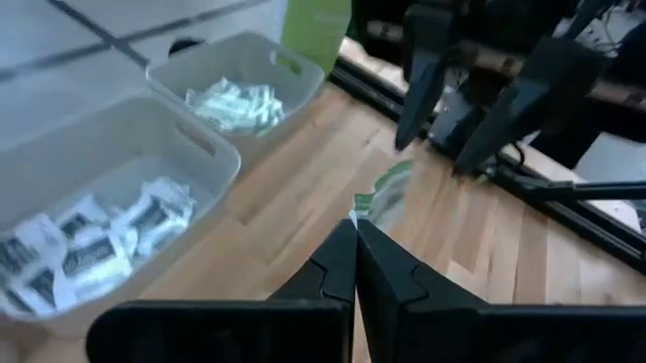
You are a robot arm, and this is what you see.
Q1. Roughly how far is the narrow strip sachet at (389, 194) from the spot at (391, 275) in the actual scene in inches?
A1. 2.4

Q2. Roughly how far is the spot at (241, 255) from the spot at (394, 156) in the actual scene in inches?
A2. 11.3

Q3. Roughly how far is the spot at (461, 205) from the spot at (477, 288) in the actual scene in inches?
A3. 5.3

